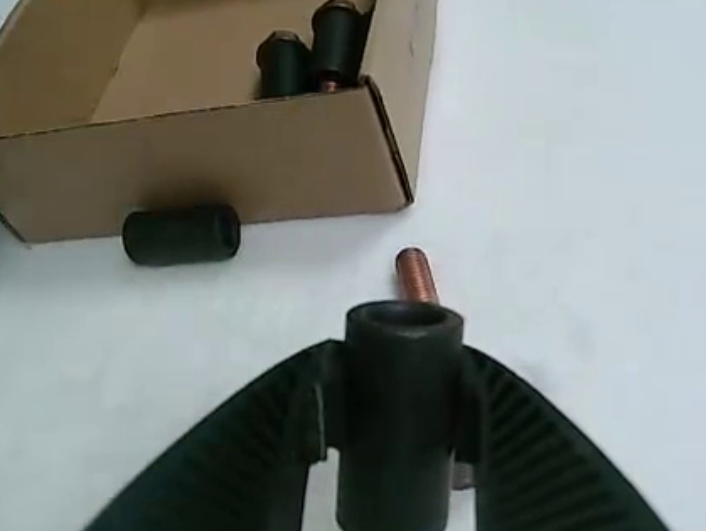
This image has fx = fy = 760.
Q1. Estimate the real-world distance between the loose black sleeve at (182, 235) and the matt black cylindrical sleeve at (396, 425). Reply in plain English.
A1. That's roughly 0.145 m.

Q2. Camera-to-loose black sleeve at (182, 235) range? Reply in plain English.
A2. Around 0.251 m.

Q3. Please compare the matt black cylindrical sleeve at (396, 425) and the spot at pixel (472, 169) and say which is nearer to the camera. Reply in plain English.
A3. The matt black cylindrical sleeve at (396, 425) is closest.

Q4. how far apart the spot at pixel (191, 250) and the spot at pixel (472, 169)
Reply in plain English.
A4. Estimated: 0.096 m.

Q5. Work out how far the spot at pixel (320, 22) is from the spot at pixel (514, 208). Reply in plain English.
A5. Just about 0.114 m.

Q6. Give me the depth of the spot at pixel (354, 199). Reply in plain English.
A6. Looks like 0.249 m.

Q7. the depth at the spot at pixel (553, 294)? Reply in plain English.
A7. It's 0.214 m away.

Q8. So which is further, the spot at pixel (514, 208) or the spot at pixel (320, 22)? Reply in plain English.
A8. the spot at pixel (320, 22)

